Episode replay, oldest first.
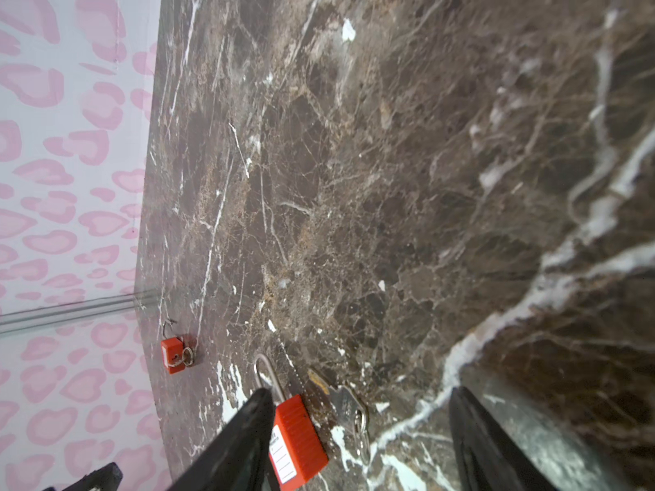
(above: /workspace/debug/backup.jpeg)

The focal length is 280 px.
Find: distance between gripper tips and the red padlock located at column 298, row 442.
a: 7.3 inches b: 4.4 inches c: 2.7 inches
b
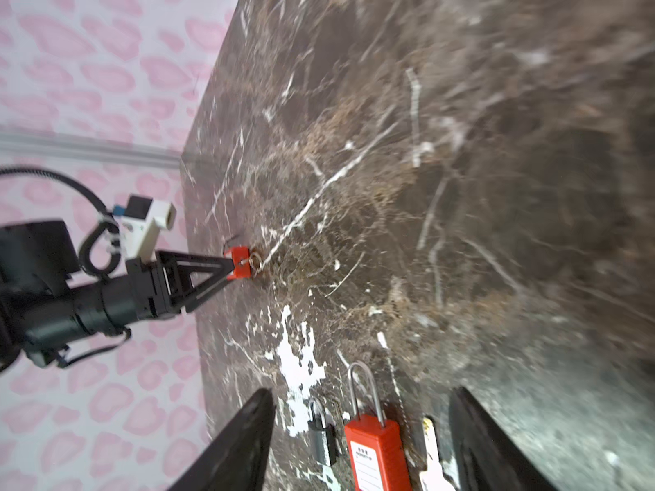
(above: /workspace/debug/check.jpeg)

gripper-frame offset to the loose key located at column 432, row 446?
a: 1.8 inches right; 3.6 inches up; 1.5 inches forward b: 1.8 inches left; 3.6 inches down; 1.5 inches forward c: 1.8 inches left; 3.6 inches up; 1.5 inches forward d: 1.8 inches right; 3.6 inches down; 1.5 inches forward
d
